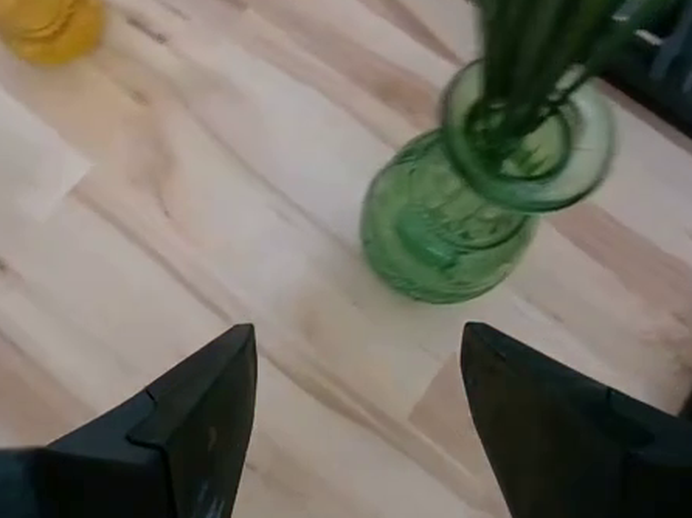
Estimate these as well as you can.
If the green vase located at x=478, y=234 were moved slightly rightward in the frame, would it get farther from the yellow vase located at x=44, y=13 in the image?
yes
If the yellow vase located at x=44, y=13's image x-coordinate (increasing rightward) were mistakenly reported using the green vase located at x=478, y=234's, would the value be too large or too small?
too large
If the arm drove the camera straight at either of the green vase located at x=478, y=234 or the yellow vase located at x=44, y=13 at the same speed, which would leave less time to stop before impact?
the green vase
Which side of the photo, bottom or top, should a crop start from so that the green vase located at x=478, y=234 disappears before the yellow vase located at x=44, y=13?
bottom
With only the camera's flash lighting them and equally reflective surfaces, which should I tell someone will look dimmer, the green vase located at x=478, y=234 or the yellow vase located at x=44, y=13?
the yellow vase
